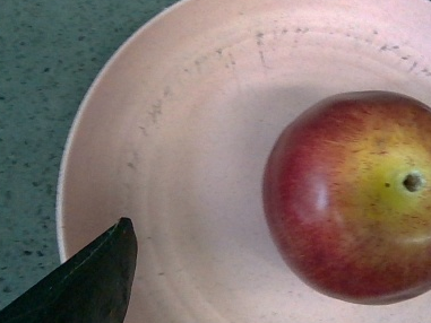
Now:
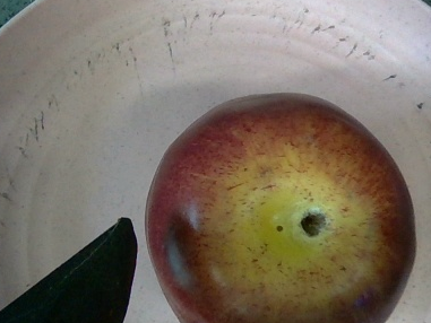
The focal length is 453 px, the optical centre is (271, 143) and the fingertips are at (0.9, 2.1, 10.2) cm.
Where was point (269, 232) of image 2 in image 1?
[381, 186]
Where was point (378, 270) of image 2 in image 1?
out of view
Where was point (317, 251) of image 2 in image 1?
[416, 202]
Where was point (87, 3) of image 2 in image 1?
[201, 15]
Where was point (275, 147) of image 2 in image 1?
[386, 125]
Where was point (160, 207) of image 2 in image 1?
[295, 165]
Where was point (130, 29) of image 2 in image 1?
[231, 38]
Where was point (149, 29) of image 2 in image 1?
[246, 39]
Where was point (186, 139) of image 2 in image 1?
[311, 118]
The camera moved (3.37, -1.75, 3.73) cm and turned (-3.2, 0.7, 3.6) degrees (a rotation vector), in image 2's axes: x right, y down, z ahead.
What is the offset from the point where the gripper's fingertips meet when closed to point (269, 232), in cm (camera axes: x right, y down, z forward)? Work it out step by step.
In image 1: (381, 186)
Lens distortion: small
With the camera's turn undone = (381, 186) rotated by (3.2, -0.7, -3.6) degrees = (376, 154)
Parallax in x = 376 - 269 = 107 px
Pixels from centre = 376 - 271 = 105 px
Depth = (focal length × move right - pixels from centre × move ahead) / parallax = (453 × 3.37 - 105 × 3.73) / 107 = (1526.61 - 391.65) / 107 = 1134.96 / 107 = 10.6 cm
Right of the camera = (x - centre x) × depth / focal length = (269 - 271) × 10.6 / 453 = 0.0 cm
Down from the camera = (y - centre y) × depth / focal length = (232 - 143) × 10.6 / 453 = 2.1 cm
Offset = (right, down, depth) - fingertips = (0.0, 2.1, 10.6) - (0.9, 2.1, 10.2) = (-0.9, 0.0, 0.4) cm
Between the fingers? yes
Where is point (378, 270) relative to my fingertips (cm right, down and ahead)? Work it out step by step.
In image 1: out of view, so can't triangulate
Estimated depth ≈ 10.4 cm
Right of the camera = (x - centre x) × depth / focal length = (378 - 271) × 10.4 / 453 = 2.5 cm
Down from the camera = (y - centre y) × depth / focal length = (270 - 143) × 10.4 / 453 = 2.9 cm
Offset = (right, down, depth) - fingertips = (2.5, 2.9, 10.4) - (0.9, 2.1, 10.2) = (1.6, 0.8, 0.2) cm
Between the fingers? yes
